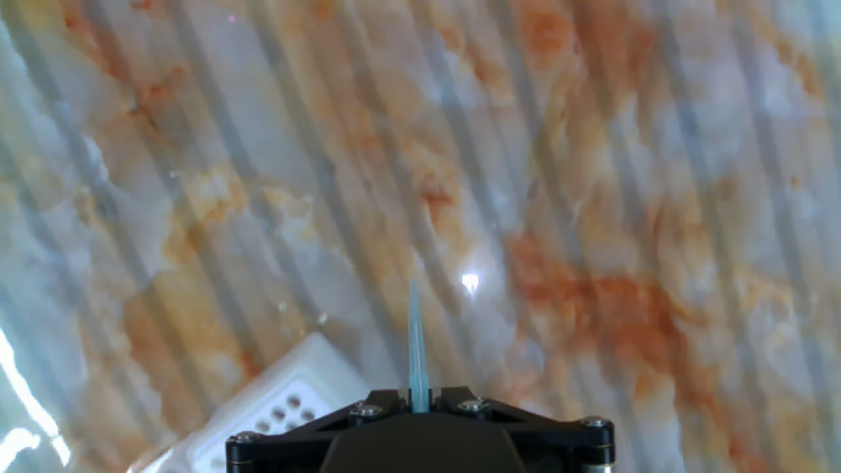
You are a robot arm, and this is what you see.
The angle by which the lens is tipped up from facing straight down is 13 deg.
